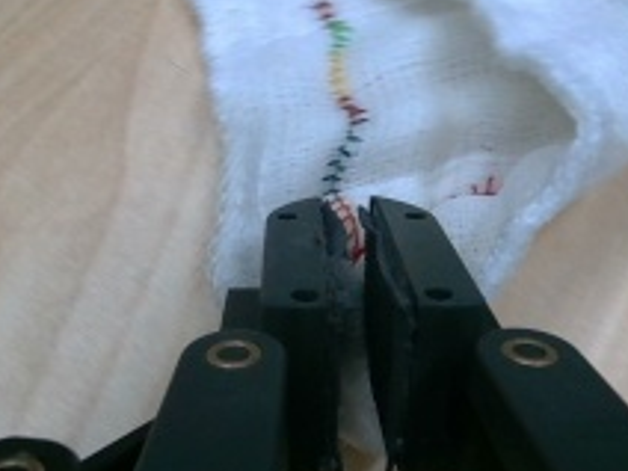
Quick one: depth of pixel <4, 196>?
About 121 millimeters

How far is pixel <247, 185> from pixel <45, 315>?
About 42 millimeters

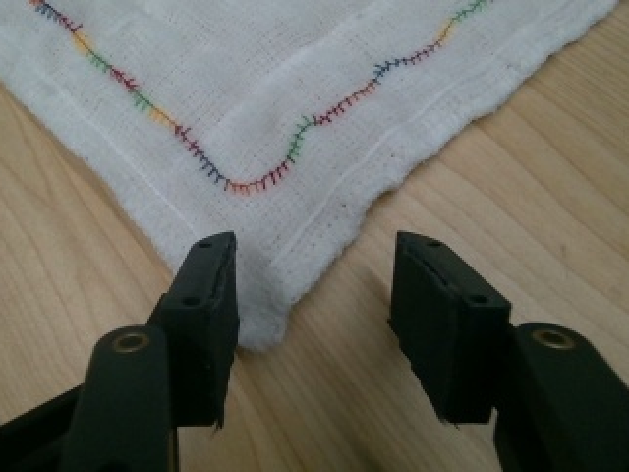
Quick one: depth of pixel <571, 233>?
About 125 millimeters

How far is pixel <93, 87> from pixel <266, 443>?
About 119 millimeters

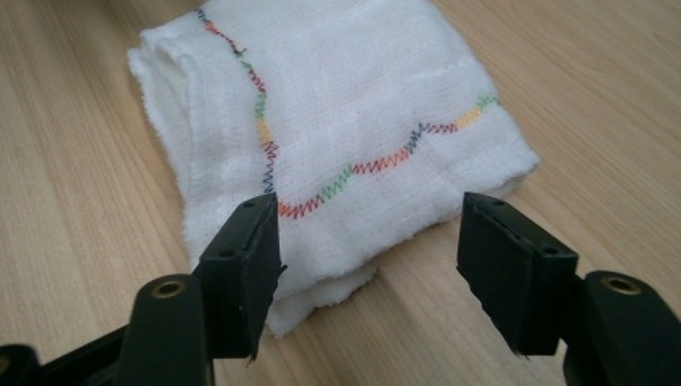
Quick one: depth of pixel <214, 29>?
About 149 millimeters

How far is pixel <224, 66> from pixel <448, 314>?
About 124 millimeters

